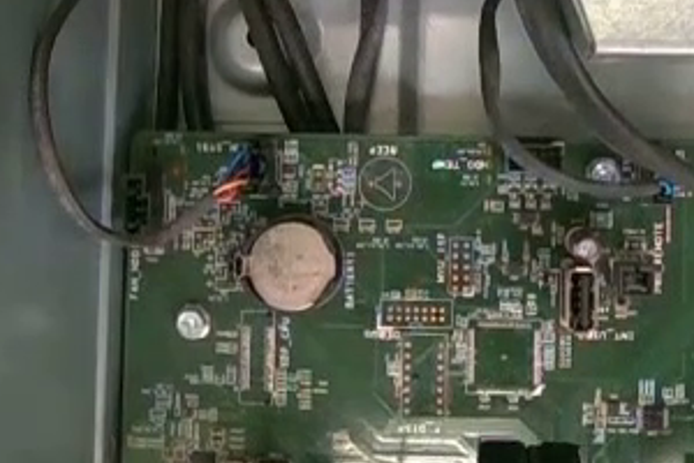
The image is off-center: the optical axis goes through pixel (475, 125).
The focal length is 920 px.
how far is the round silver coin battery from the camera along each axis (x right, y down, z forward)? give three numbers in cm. (-4.1, 3.1, 20.7)
